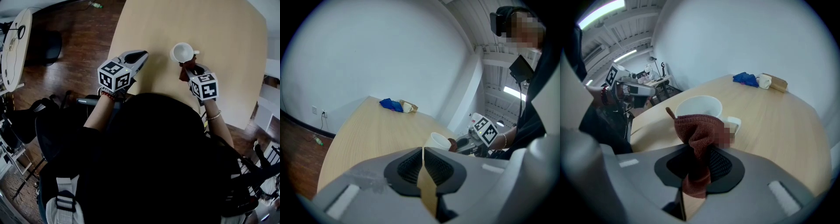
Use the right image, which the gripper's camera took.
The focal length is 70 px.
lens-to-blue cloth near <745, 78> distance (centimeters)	39.6
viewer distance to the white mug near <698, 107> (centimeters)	15.3
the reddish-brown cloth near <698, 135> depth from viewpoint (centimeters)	9.1
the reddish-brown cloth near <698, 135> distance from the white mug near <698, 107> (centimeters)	7.5
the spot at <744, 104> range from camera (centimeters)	24.9
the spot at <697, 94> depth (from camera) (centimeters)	36.8
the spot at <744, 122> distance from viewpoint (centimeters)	18.4
